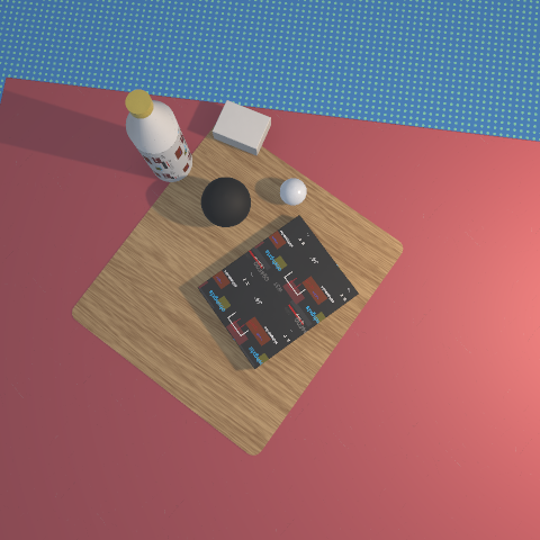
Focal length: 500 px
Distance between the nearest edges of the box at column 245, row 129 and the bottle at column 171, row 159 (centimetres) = 4.3
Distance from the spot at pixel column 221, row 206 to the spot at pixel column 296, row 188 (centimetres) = 11.5
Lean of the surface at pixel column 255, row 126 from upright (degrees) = 90
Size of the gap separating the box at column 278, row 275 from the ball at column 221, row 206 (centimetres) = 4.0
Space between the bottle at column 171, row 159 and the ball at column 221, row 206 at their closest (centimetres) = 4.7
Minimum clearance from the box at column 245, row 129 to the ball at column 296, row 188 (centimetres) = 6.3
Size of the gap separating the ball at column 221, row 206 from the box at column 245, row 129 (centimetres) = 5.8
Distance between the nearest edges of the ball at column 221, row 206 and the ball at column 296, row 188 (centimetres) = 4.5
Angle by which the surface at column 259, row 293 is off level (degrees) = 0
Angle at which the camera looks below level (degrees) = 82
